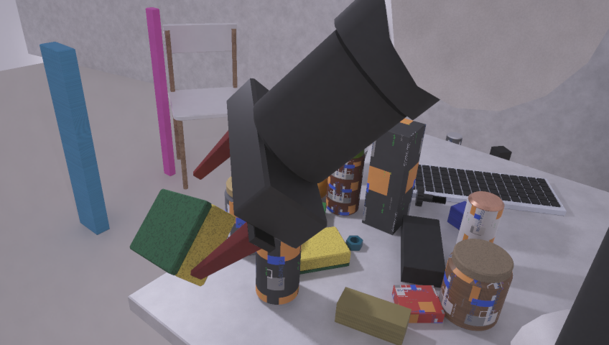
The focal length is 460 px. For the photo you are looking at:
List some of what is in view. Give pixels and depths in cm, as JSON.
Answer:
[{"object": "box", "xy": [419, 302], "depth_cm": 66.3}, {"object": "keyboard", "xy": [498, 184], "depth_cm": 98.2}, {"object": "bolt", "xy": [427, 198], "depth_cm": 90.8}, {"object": "sponge", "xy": [181, 233], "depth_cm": 33.0}]

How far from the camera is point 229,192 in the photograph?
716 mm

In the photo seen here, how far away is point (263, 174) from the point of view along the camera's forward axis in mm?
269

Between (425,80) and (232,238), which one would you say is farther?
(232,238)

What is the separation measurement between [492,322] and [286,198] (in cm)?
49.7

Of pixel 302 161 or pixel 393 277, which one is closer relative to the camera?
pixel 302 161

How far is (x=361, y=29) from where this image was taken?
25.4 cm

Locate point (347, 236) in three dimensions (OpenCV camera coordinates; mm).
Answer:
(76, 114, 824)

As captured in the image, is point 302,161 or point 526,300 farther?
point 526,300

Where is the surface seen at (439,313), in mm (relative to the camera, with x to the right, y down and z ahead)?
(190, 197, 648)

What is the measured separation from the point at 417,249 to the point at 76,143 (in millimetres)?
1776

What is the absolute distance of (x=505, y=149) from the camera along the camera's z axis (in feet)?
7.03

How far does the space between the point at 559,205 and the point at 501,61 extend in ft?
2.66

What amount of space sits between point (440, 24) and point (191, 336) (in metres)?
0.54

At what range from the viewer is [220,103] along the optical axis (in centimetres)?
265.4

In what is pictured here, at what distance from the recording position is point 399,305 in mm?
635

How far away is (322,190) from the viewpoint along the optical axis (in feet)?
2.91

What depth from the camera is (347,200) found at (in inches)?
33.67
